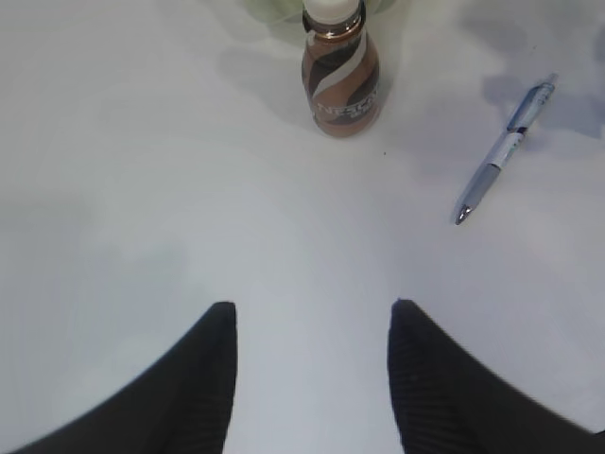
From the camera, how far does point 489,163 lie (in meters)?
0.38

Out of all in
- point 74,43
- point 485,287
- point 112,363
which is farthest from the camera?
point 74,43

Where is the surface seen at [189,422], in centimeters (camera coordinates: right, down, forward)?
(-1.9, 3.5, 7.8)

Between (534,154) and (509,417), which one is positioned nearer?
(509,417)

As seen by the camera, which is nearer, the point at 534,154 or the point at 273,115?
the point at 534,154

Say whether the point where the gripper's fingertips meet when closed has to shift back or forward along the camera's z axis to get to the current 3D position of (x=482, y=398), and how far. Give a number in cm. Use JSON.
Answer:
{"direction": "back", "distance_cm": 4.5}

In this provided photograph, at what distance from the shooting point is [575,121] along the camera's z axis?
14.96 inches

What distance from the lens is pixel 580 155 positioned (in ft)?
1.23

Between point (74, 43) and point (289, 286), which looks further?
point (74, 43)

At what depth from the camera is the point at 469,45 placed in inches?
16.02

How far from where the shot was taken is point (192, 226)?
0.41 metres

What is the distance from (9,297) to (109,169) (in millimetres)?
141

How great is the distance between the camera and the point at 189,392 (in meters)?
0.08

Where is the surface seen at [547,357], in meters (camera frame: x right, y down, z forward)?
(0.180, 0.107, 0.346)

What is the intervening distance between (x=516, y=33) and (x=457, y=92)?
0.07m

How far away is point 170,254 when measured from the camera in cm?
40.2

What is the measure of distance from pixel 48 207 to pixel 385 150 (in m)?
0.31

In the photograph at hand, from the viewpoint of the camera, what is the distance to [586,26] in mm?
396

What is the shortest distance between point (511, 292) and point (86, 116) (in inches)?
15.89

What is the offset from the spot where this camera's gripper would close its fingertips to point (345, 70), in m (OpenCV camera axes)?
(0.025, -0.124, 0.184)

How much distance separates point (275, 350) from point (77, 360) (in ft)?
0.55

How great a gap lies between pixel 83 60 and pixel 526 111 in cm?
40.7

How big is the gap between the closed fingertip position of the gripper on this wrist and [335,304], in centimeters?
25.8

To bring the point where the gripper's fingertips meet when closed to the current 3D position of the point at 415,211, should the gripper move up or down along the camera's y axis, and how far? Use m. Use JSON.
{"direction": "up", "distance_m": 0.032}

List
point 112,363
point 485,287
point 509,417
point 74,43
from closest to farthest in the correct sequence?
point 509,417, point 485,287, point 112,363, point 74,43

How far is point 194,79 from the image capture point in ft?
1.43

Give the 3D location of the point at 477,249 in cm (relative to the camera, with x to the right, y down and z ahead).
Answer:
(13.8, 3.0, 36.9)
